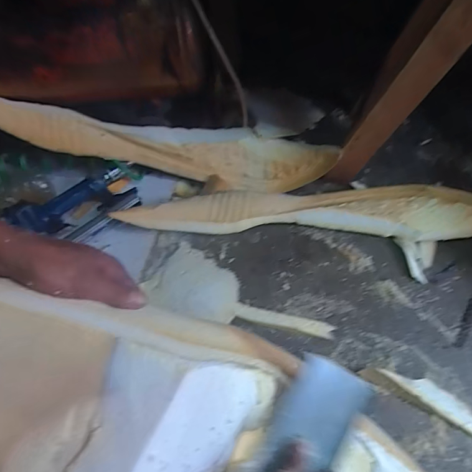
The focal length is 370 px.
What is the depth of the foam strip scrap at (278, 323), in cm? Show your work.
Opposite edges: (234, 309), (332, 332)
Actual size ≈ 17.2 cm
Size in the image = √((332 − 234)² + (332 − 309)²) = 101 px
Depth = focal length × actual size ÷ size in the image = 370 × 17.2 ÷ 101 = 63.0 cm
